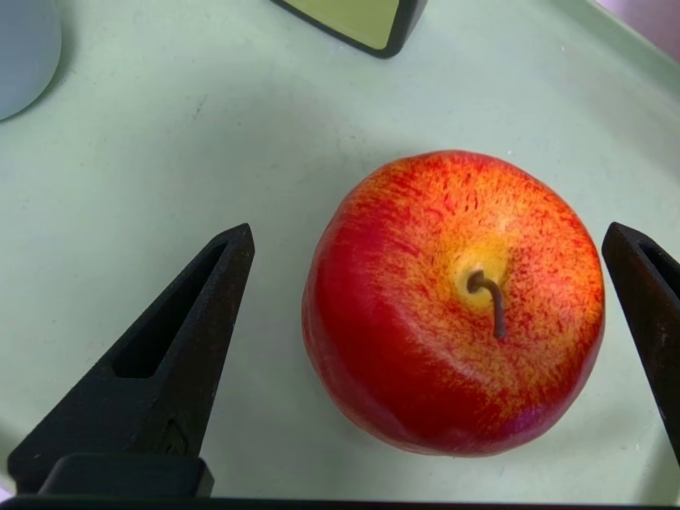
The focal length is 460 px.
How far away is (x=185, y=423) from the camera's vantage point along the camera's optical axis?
8.2 centimetres

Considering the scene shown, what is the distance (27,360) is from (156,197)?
0.062 meters

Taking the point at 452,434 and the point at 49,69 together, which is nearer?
the point at 452,434

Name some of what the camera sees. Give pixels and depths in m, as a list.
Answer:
- apple [453, 302]: 0.096 m

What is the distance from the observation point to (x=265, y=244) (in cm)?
16.3

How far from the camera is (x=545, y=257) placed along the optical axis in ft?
0.330

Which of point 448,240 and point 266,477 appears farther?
point 266,477

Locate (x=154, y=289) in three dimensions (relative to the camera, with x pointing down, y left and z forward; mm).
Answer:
(11, 60, 156)

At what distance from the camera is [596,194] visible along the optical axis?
182 millimetres

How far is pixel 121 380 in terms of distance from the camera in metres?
0.075

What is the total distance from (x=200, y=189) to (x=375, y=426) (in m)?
0.104

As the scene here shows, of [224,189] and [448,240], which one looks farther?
[224,189]

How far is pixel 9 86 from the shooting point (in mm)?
153

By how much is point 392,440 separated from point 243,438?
0.061m

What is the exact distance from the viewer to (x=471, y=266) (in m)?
0.100

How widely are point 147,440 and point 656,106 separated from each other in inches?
9.24

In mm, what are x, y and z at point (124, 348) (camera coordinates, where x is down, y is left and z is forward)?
(16, 36, 81)

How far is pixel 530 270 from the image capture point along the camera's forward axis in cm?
10.0
